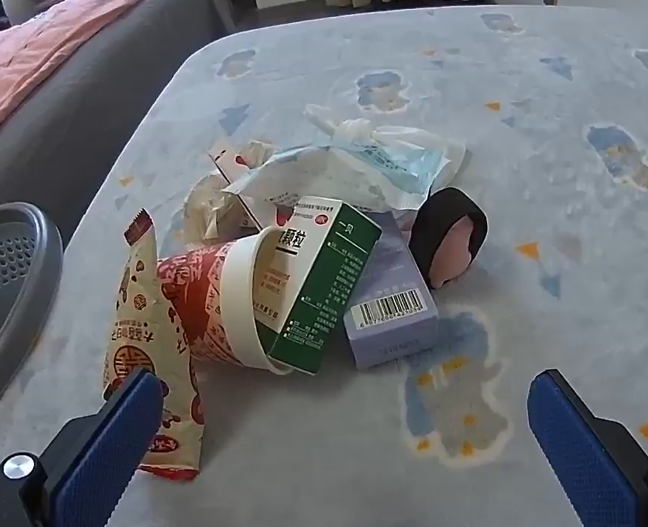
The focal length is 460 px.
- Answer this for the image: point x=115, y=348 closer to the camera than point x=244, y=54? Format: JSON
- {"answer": true}
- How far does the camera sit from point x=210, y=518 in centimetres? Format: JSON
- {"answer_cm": 18.9}
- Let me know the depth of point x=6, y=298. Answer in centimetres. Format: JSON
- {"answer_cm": 44.4}
